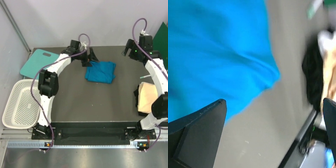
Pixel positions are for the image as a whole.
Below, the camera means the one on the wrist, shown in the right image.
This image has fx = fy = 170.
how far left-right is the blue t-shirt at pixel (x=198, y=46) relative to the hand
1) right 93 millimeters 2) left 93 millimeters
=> 2)
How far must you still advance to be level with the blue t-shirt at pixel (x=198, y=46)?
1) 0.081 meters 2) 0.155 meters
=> 1)
